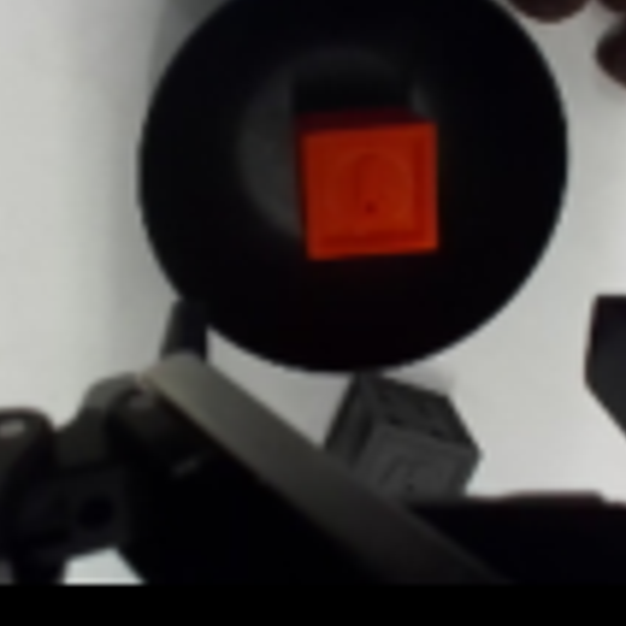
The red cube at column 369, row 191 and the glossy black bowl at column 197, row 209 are 8.0 centimeters apart.
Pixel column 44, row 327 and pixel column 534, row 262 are 23.9 centimeters apart.
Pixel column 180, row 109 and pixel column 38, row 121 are 8.0 centimeters apart.
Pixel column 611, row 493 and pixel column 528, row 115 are 24.4 centimeters apart.
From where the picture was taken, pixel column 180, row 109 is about 29.1 centimeters away.
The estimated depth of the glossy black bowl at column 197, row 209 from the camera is 32.5 centimeters.
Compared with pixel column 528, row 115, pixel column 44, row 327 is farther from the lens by 5.7 centimeters.
